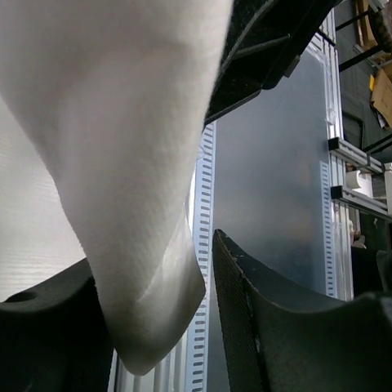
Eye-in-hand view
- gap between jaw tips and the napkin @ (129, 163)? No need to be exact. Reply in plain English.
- The napkin @ (129, 163) is located 101 mm from the end effector's fingertips.
